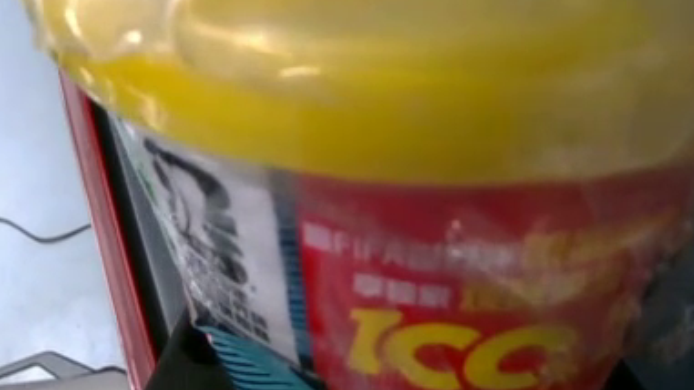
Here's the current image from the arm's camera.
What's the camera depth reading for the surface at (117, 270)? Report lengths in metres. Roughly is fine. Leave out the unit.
0.32
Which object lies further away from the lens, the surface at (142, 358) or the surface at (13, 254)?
surface at (13, 254)
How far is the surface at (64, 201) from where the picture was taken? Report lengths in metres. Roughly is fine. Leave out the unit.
1.17
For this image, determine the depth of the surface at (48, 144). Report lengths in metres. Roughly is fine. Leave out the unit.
1.23
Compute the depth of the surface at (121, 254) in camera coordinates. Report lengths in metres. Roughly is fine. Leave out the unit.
0.33
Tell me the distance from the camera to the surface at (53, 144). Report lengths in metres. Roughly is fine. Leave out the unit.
1.23
